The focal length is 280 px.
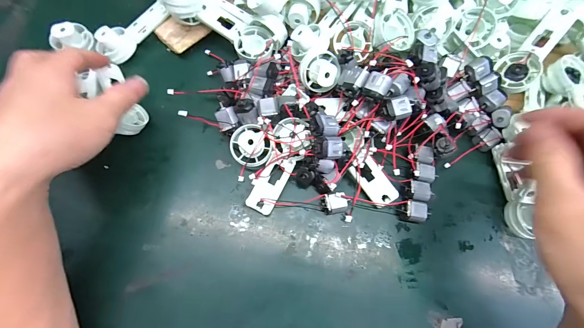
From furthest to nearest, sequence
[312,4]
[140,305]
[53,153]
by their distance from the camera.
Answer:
[312,4], [140,305], [53,153]

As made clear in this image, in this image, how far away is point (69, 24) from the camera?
302 mm

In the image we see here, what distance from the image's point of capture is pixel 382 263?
0.859 ft

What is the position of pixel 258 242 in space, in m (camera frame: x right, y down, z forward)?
(-0.031, 0.074, 0.264)

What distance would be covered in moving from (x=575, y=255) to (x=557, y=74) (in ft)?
0.71

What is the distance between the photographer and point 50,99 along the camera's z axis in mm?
184

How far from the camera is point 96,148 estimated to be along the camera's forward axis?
8.08 inches

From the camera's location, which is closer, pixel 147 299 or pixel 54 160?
pixel 54 160

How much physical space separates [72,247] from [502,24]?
0.48m

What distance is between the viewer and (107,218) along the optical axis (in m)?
0.26

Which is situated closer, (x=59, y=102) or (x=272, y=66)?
(x=59, y=102)

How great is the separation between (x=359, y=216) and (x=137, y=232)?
20.9 centimetres

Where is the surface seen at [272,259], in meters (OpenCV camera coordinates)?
(-0.018, 0.088, 0.260)

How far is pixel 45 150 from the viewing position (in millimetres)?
171

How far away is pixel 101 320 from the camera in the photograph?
236mm

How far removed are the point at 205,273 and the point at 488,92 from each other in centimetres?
33.3

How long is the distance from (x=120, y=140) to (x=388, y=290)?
295mm

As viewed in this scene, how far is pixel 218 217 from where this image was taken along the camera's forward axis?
27.0 centimetres

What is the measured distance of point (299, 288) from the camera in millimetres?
254

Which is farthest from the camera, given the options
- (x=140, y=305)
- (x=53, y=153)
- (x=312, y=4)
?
(x=312, y=4)

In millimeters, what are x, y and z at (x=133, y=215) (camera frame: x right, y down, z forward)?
(-149, 49, 266)

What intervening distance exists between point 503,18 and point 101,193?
45.1cm

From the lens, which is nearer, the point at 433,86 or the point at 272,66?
the point at 433,86
